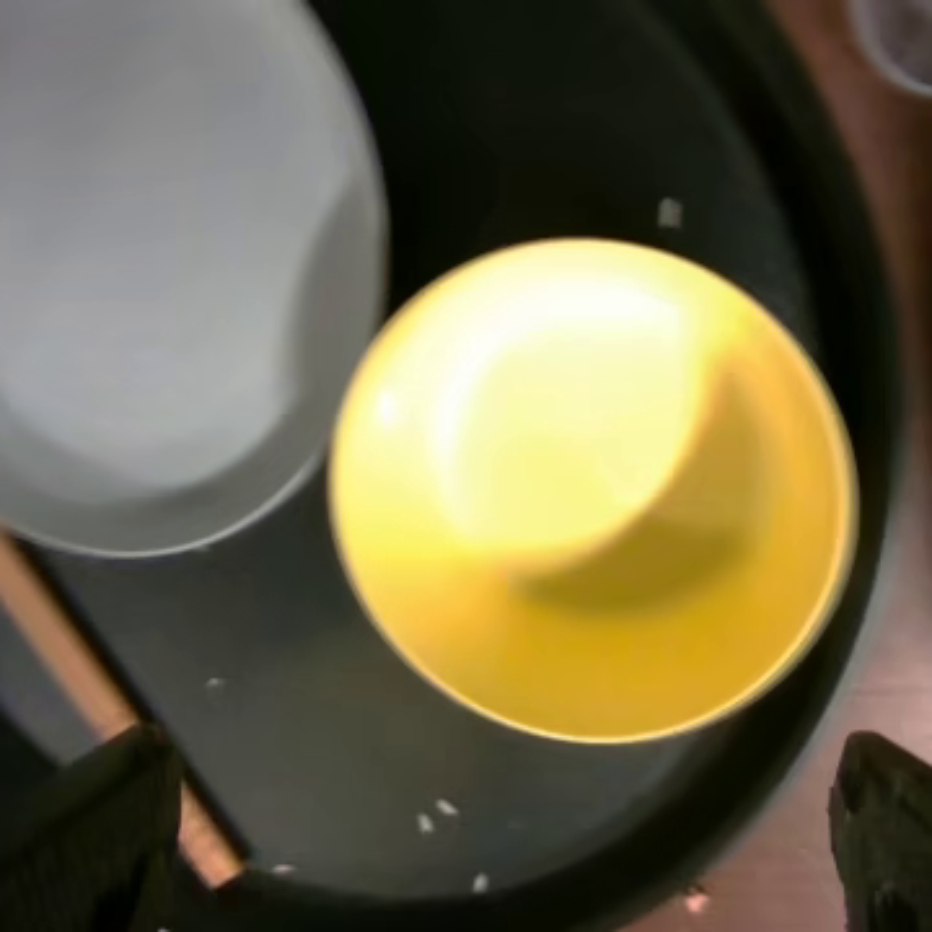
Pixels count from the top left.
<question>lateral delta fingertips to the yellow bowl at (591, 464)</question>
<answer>About 2.5 centimeters to the right, I think.</answer>
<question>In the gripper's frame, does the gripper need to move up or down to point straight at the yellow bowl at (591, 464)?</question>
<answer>The gripper should go down.</answer>
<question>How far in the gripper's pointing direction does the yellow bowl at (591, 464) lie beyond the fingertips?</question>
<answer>14.3 centimeters along the approach axis.</answer>
